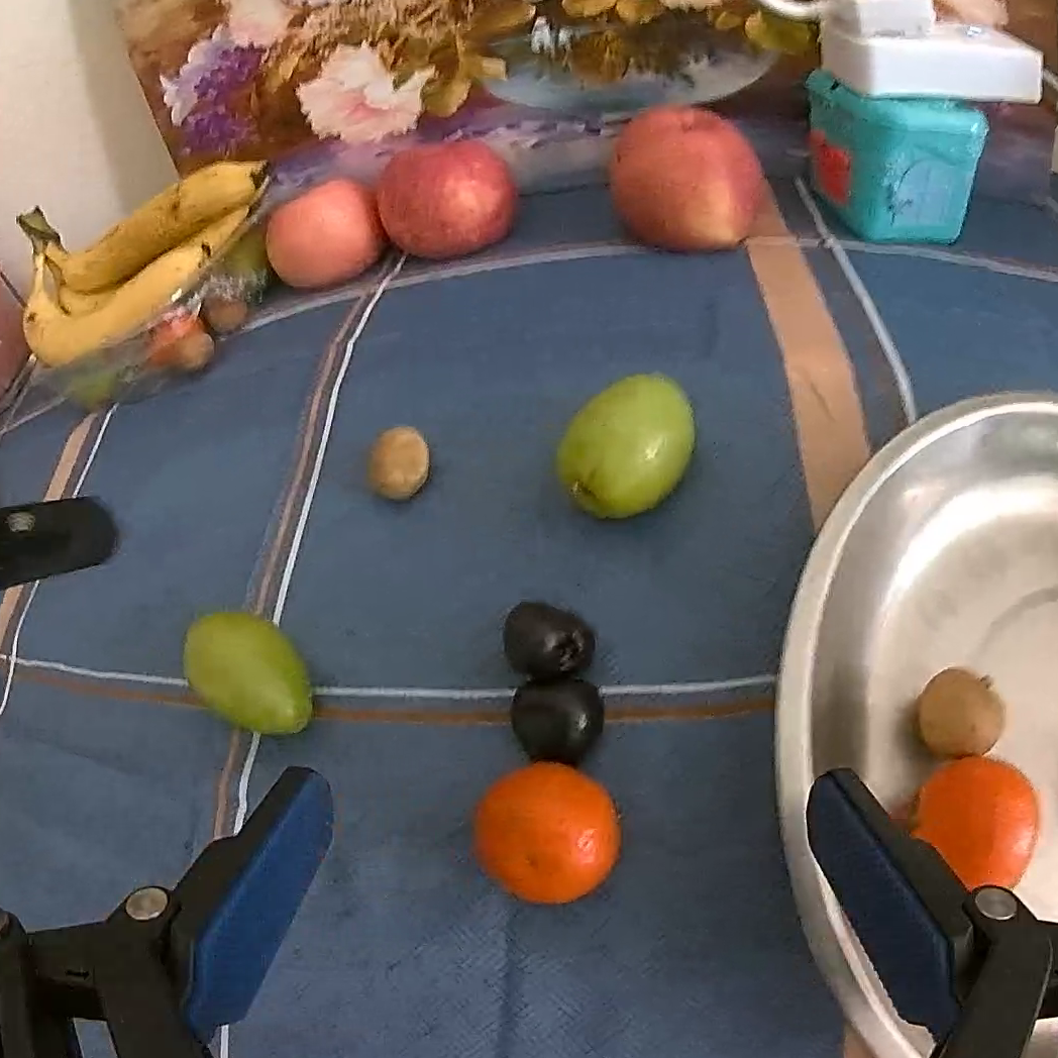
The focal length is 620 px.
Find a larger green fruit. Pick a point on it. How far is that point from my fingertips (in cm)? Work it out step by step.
Where the fingertips would meet: pixel (570, 774), depth: about 12.9 cm
Larger green fruit: pixel (627, 445), depth: about 17.6 cm
Forward = object depth - fingertip depth = 17.6 - 12.9 = 4.7 cm
Right of the fingertips: about 1.7 cm
Down from the fingertips: about -8.3 cm
Straight-line distance = sqrt(forward^2 + right^2 + down^2) = sqrt(4.7^2 + 1.7^2 + (-8.3)^2) = 9.7 cm
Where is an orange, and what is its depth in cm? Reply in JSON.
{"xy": [546, 831], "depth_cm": 13.5}
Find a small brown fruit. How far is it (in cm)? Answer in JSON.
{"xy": [400, 462], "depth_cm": 20.8}
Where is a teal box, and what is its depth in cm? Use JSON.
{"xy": [892, 168], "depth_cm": 20.5}
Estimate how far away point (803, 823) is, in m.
0.121
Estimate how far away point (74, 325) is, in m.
0.261
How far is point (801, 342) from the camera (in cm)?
21.0
